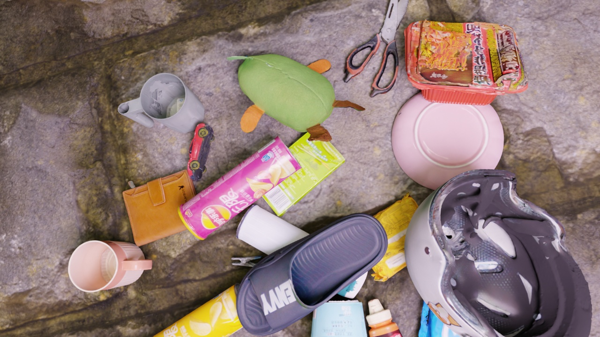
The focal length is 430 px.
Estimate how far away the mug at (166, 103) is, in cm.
78.0
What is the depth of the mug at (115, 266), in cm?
73.9
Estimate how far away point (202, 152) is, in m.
0.772
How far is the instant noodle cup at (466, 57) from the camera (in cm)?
72.5
